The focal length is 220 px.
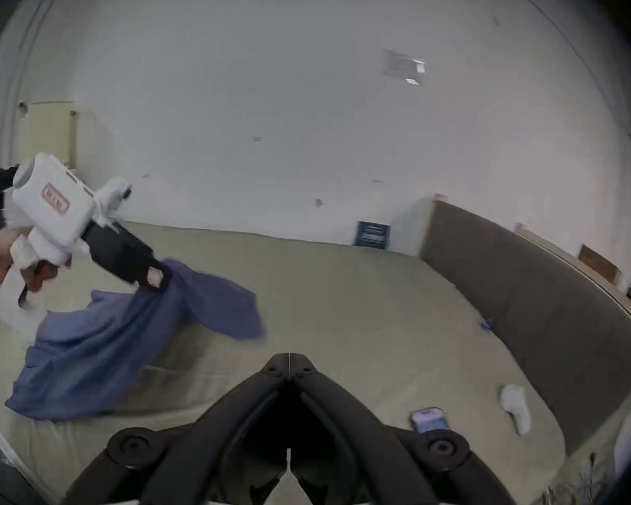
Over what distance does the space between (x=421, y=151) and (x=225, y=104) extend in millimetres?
1014

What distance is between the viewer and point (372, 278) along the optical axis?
0.799m

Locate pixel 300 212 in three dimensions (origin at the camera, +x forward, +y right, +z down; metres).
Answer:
(1.117, -0.073, -0.204)

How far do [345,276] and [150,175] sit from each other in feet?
3.847

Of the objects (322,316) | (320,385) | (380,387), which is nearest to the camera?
(320,385)

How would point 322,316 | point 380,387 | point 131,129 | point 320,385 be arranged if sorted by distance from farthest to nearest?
point 131,129 > point 322,316 > point 380,387 > point 320,385

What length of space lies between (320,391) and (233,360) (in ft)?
1.250

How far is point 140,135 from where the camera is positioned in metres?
0.889

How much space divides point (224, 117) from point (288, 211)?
0.591 m

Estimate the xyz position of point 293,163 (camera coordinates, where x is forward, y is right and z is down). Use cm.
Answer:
(102.5, -9.9, -43.1)

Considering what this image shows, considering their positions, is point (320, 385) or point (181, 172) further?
point (181, 172)

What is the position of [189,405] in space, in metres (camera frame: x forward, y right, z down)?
(0.269, -0.200, 0.252)

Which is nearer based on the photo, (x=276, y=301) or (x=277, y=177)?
(x=276, y=301)

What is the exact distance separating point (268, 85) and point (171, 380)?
3.886 feet

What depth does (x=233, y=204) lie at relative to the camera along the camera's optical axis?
1.080 meters

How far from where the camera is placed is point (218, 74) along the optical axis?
0.820m

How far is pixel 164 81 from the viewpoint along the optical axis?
78.7cm

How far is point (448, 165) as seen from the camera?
104.3 cm

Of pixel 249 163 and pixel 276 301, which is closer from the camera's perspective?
pixel 276 301

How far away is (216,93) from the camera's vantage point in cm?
86.1

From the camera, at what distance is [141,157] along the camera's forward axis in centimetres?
93.8

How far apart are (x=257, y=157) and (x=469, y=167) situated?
1173 millimetres

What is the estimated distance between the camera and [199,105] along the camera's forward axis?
2.871ft
